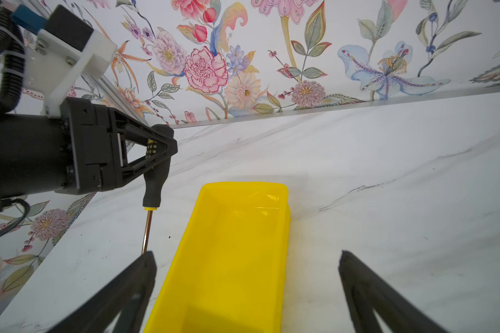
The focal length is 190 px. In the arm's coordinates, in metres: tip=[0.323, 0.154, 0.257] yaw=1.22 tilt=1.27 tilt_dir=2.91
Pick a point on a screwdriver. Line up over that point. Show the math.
Screwdriver: at (155, 176)
Going straight down, the gripper lands at: (307, 320)
Gap right in the picture ≈ -0.118 m
Gap up in the picture ≈ 0.106 m
Picture right, in the arm's axes = (cos(yaw), sin(yaw)) = (cos(1.22), sin(1.22)) = (0.344, 0.939)
Picture up, in the arm's axes = (-sin(yaw), cos(yaw)) = (-0.939, 0.344)
Move = gap right · picture right + gap up · picture up = -0.118 · (0.344, 0.939) + 0.106 · (-0.939, 0.344) = (-0.140, -0.074) m
Goal = tip + move = (0.323, 0.154) + (-0.140, -0.074) = (0.183, 0.080) m
Length of the move = √((-0.140)² + (-0.074)²) = 0.158 m
Lined up already (within 0.02 m)? 0.158 ≥ 0.02, so no
